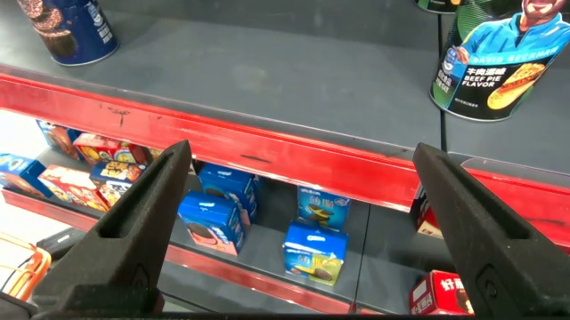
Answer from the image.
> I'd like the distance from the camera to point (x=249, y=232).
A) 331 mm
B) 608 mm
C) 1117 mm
B
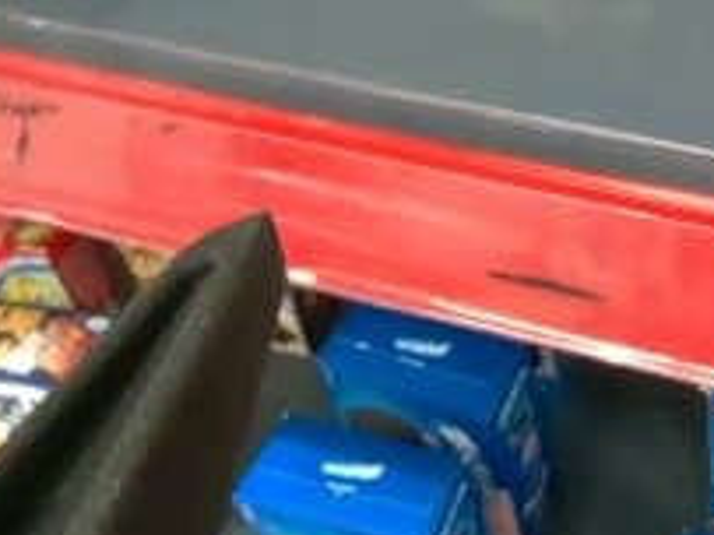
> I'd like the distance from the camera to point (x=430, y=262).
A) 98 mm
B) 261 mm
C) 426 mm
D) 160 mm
B
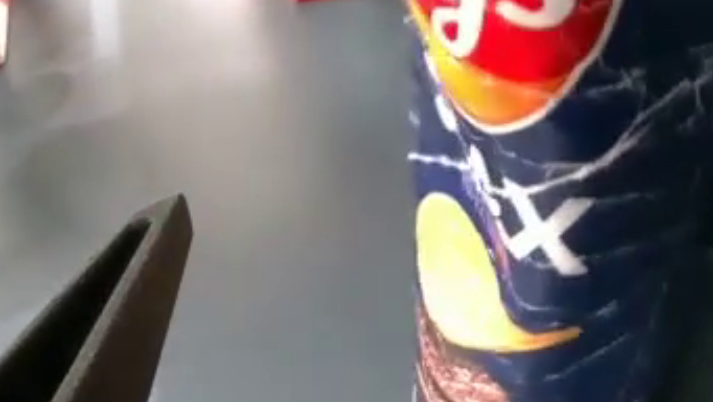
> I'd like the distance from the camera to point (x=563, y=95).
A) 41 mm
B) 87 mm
B
